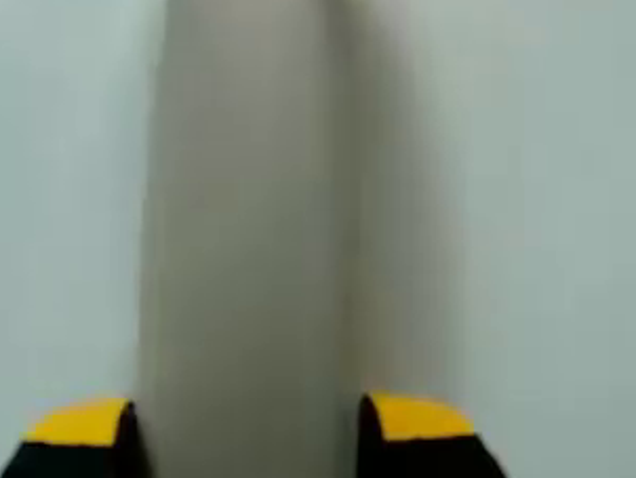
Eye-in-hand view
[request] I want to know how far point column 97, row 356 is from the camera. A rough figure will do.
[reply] approximately 12 cm
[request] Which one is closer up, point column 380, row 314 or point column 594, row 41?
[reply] point column 380, row 314
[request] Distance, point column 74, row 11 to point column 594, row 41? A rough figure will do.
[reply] approximately 24 cm
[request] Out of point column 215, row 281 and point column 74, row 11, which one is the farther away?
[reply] point column 74, row 11
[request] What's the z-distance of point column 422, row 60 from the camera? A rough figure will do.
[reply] approximately 15 cm
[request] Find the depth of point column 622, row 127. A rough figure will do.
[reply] approximately 15 cm
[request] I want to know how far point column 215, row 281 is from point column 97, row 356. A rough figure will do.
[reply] approximately 6 cm
